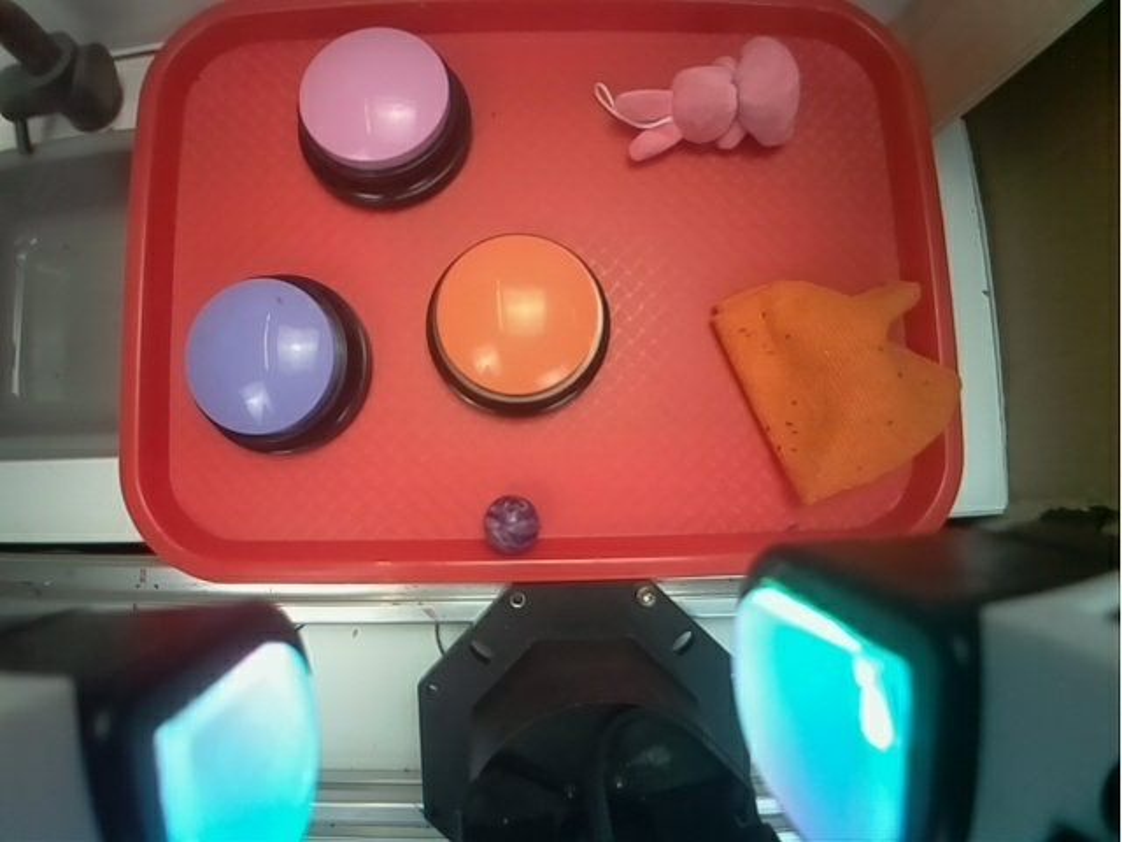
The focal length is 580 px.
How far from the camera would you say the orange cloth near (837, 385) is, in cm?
~26.3 centimeters
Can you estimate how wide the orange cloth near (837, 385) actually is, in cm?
~7.7 centimeters
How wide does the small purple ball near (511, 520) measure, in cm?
~2.5 centimeters
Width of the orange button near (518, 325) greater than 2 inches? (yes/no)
yes
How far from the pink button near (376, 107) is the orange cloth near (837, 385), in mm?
~248 millimeters
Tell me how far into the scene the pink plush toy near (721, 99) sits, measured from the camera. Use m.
~0.258 meters
